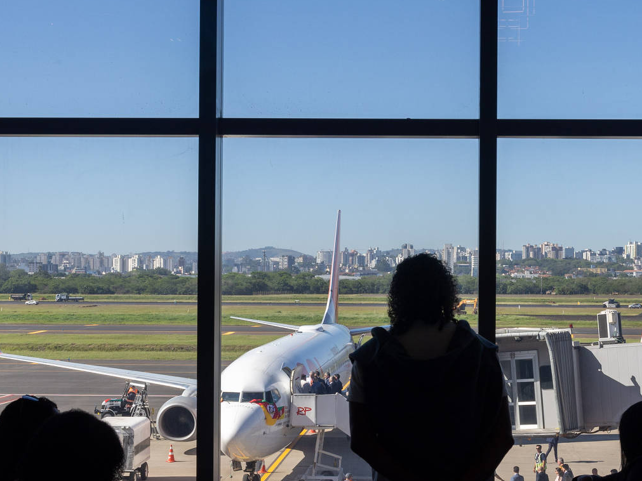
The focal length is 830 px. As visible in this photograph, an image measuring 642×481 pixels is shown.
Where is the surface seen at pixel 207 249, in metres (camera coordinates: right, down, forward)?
(-0.50, 0.05, 3.85)

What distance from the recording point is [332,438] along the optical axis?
4.50 meters

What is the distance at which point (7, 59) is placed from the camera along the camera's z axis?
4.05 m

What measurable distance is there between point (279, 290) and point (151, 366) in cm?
70

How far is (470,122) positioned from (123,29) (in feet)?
5.44

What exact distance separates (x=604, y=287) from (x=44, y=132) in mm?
2721

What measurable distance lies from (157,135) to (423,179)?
1.24 m

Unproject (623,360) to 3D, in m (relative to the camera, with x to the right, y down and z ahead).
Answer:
(1.54, 0.61, 4.08)

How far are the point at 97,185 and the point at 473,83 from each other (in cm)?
182

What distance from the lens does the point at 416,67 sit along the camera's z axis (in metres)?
3.84

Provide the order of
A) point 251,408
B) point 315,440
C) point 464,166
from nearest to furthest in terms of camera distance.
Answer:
point 464,166
point 315,440
point 251,408

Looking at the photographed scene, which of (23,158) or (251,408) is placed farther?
(251,408)

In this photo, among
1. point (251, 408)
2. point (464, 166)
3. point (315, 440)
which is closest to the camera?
point (464, 166)

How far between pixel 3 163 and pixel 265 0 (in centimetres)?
143

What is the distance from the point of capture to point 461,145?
379cm

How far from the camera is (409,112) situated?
3.81m

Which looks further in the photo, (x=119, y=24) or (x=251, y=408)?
(x=251, y=408)

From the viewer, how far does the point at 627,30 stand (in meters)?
3.76

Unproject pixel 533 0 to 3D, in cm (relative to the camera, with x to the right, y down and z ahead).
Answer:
(98, -110, 378)

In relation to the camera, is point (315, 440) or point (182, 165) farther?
point (315, 440)

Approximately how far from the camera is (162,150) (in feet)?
13.0

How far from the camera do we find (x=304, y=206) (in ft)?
13.2

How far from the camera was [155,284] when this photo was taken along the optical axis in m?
4.02
